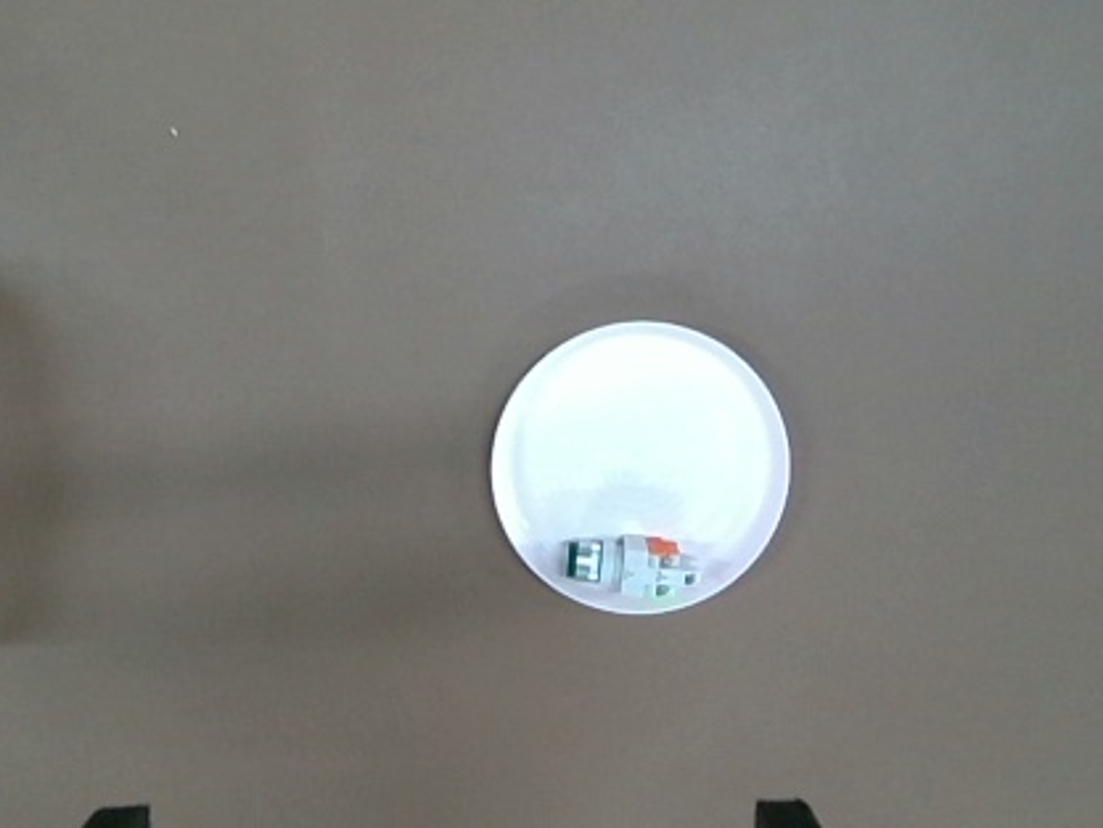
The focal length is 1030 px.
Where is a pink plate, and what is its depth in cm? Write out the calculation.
Pixel: (638, 432)
Endpoints: (520, 557), (759, 378)
Span in pixels = √((759 - 520)² + (557 - 378)²) = 299 px
Real span ≈ 18.7 cm
Depth = focal length × real span / span in pixels = 1030 × 18.7 / 299 = 64.4 cm
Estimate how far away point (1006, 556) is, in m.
0.655
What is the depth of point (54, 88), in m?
0.631
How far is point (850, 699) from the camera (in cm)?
67.4
